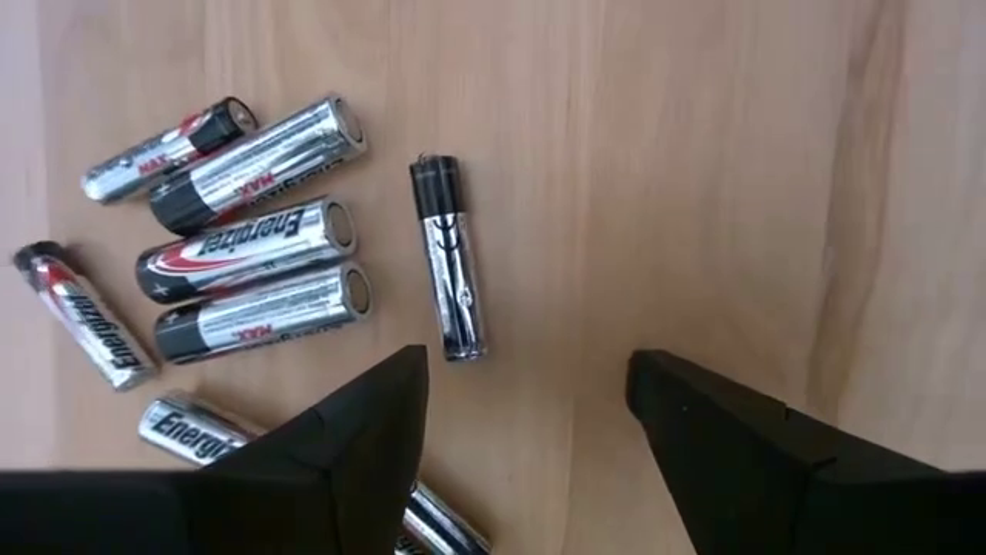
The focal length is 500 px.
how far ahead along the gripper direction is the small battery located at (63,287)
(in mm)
18mm
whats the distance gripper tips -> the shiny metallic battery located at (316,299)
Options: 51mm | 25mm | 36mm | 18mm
51mm
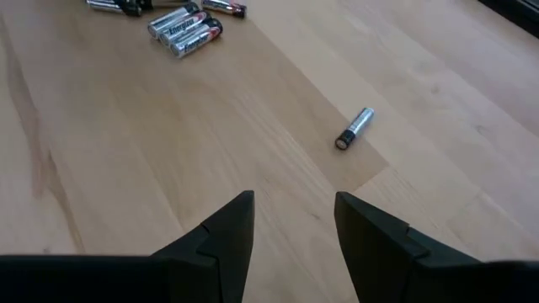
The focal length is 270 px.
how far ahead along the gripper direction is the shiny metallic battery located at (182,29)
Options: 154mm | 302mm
154mm
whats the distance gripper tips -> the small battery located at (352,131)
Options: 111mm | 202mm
111mm
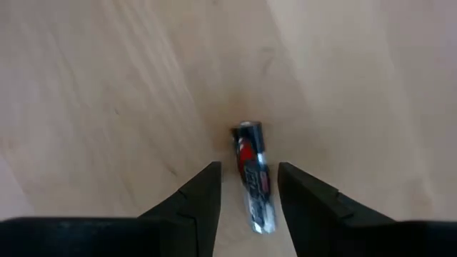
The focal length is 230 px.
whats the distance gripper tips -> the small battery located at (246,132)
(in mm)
17mm
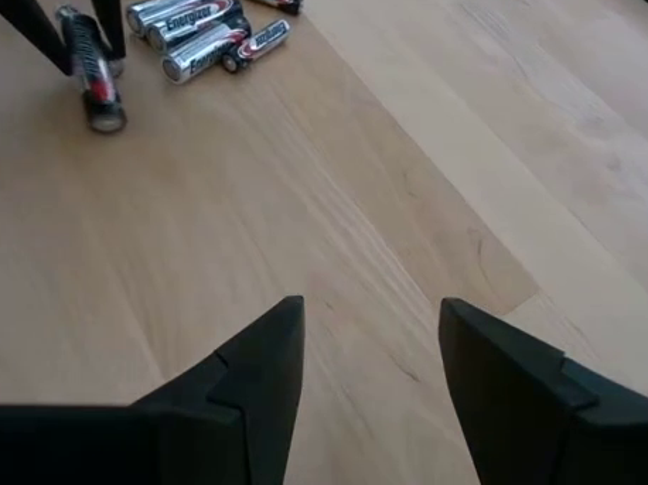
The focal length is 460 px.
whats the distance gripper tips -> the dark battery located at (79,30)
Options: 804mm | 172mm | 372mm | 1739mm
172mm
